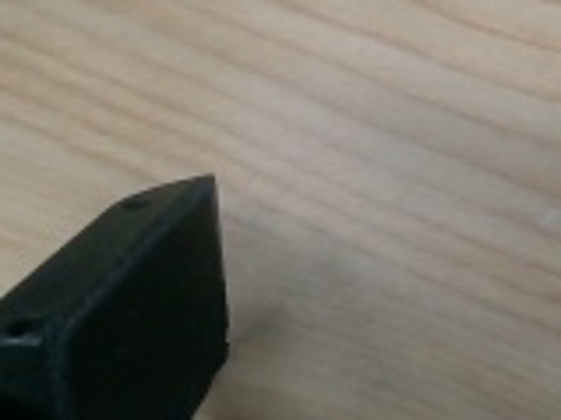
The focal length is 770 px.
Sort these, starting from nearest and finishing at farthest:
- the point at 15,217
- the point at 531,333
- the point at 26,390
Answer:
the point at 26,390 < the point at 531,333 < the point at 15,217

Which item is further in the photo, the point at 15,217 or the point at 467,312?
the point at 15,217

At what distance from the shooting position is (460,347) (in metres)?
0.099

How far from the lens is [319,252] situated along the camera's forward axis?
110 millimetres

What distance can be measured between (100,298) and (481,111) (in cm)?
6.8

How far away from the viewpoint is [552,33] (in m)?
0.118

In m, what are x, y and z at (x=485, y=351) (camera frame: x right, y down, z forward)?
(0.027, 0.019, 0.098)

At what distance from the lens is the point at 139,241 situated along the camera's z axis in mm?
78

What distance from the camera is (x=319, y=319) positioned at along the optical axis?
106 mm

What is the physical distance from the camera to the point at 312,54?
0.415 ft

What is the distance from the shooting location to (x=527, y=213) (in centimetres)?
10.5

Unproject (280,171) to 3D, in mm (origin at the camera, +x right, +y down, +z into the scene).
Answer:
(0, -6, 118)

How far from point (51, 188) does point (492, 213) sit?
66 mm

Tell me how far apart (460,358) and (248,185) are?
0.134 feet

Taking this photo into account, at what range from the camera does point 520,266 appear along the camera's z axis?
10.2 cm

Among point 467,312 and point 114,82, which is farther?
point 114,82

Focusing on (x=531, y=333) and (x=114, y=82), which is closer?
(x=531, y=333)

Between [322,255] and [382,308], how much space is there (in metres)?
0.012

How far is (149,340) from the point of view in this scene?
78 mm

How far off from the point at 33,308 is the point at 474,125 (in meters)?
0.070

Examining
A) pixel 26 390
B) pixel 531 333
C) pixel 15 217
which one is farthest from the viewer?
pixel 15 217

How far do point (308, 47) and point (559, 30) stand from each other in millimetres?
41

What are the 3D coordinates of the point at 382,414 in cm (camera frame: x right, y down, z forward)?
(1.3, 2.6, 9.8)
